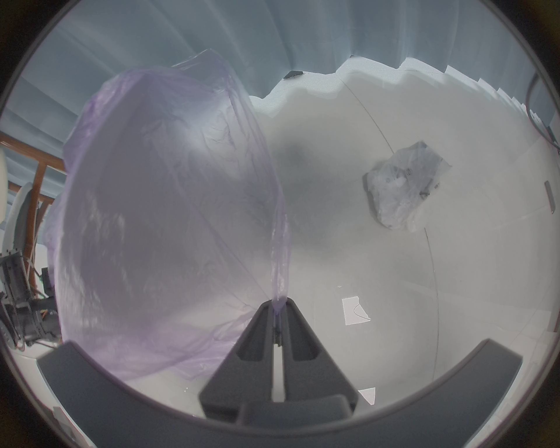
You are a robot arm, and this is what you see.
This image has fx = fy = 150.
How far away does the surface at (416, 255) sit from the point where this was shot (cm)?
Its depth is about 17.7 cm.

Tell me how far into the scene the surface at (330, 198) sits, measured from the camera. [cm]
I'd say 24.0 cm.

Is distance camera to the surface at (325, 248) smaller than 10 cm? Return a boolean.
False

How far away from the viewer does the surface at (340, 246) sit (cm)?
It's 21.9 cm away.

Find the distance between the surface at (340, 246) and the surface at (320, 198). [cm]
Estimated: 8.4 cm.

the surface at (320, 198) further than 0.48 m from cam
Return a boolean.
False

